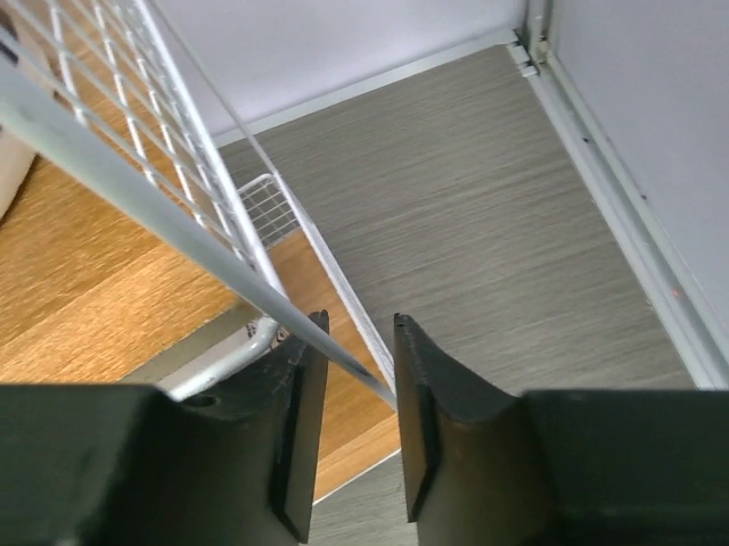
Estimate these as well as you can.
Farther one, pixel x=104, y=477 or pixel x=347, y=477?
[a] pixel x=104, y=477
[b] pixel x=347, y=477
[b]

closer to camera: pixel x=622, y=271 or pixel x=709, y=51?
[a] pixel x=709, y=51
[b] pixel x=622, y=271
[a]

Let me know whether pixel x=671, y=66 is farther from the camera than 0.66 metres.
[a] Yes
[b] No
[b]

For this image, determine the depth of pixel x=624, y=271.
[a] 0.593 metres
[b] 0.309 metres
[b]

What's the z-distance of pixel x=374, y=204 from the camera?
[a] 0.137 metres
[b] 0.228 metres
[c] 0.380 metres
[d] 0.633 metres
[c]

